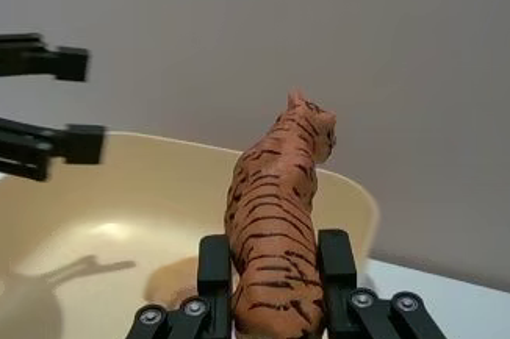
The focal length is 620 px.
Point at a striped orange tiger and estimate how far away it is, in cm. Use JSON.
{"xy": [277, 202], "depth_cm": 16.9}
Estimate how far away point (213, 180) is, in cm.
46.2
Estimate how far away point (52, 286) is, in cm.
43.1
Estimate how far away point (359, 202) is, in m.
0.407
